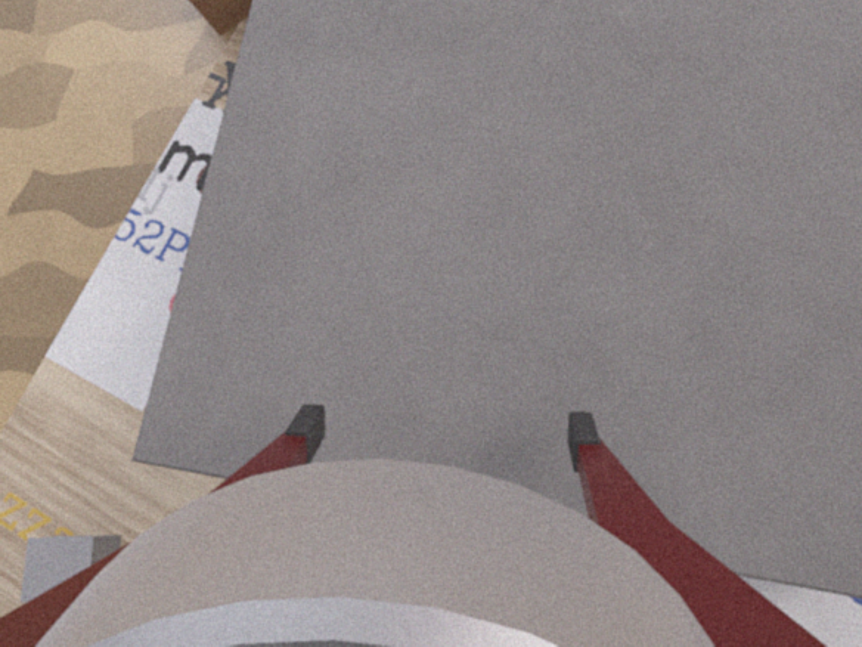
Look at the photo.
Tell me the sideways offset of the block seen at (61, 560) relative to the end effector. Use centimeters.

left by 13.7 centimeters

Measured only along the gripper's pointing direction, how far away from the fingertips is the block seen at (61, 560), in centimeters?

6.6 centimeters

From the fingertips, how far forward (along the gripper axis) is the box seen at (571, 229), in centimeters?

4.3 centimeters

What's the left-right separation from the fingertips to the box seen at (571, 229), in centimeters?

right by 3.2 centimeters

